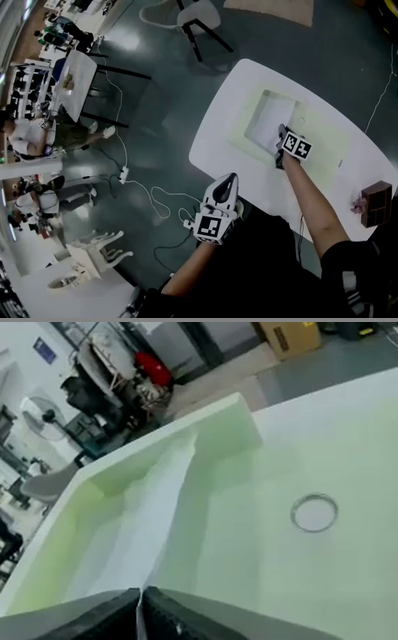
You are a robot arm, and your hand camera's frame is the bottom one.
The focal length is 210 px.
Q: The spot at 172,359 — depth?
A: 3.038 m from the camera.
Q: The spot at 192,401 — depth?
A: 2.625 m from the camera.
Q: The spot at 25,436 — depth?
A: 3.418 m from the camera.
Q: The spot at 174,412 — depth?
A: 2.649 m from the camera.
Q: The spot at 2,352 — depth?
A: 2.414 m from the camera.
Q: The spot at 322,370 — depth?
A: 1.656 m from the camera.
